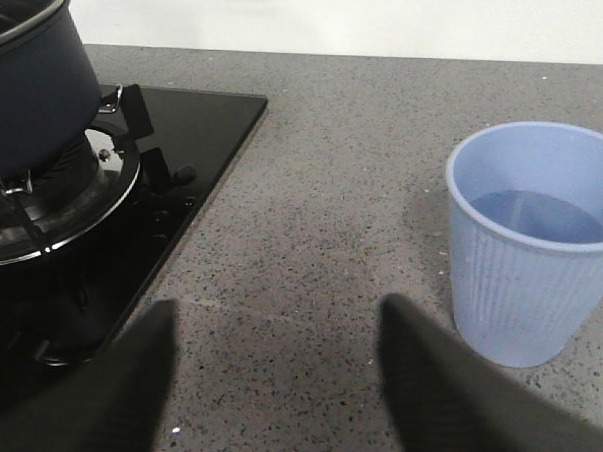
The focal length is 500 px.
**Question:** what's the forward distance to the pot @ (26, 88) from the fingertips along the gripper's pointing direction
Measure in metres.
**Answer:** Approx. 0.214 m.

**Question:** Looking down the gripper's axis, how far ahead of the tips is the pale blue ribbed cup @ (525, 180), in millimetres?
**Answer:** 130 mm forward.

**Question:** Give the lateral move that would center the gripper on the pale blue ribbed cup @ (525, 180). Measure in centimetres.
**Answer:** Estimate: 11.9 cm right.

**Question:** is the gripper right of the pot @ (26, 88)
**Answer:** Yes.

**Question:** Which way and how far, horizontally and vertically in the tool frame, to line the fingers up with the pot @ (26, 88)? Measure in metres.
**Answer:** The gripper should go 0.153 m left and 0.025 m up.

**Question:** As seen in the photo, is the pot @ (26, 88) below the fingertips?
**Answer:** No.

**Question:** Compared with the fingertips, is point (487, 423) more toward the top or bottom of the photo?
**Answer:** Point (487, 423) is nearer the bottom of the photo than the fingertips.

